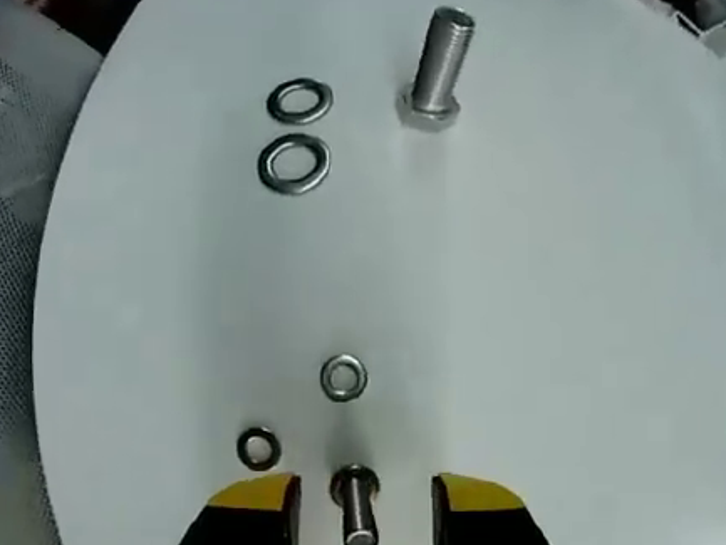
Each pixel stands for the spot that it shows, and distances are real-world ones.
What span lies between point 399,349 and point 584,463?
11.9cm

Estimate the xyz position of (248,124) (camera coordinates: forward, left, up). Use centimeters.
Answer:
(17.8, 6.2, 8.4)

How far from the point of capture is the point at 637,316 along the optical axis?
0.536 feet

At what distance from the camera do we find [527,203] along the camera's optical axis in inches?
6.88

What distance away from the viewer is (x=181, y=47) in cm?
20.2

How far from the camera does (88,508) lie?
0.372ft

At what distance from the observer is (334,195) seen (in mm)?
168

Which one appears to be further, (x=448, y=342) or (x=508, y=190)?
(x=508, y=190)

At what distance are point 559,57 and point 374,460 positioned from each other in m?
0.319

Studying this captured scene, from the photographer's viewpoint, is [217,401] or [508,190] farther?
[508,190]

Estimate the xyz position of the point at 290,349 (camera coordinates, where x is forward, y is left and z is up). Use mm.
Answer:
(146, 31, -32)

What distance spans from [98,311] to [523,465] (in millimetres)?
226

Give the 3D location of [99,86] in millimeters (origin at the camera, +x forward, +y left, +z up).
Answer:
(193, 202, 157)

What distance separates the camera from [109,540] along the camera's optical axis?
10.9 cm

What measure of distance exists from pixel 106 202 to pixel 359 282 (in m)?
0.153

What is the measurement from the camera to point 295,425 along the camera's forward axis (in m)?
0.137

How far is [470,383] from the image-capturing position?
0.481ft

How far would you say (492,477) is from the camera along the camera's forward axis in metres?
0.135

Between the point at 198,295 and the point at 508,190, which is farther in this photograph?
the point at 508,190

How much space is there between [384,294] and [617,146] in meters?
0.211

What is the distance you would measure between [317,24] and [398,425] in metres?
0.259
